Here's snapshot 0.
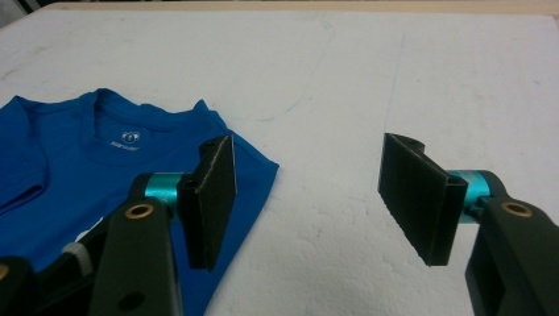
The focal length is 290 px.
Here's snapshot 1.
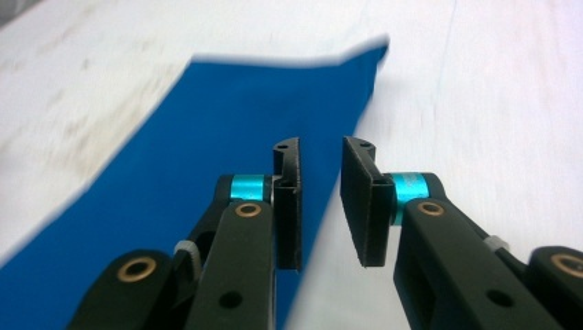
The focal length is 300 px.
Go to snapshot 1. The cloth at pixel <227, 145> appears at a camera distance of 0.203 m.
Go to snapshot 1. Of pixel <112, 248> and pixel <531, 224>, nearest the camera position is pixel <531, 224>.
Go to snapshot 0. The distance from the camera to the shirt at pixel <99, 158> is 0.228 m.
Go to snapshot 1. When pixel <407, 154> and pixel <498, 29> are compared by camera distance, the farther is pixel <498, 29>.
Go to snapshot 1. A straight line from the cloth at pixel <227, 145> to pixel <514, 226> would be 0.165 m long.
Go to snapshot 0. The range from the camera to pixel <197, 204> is 0.075 m.
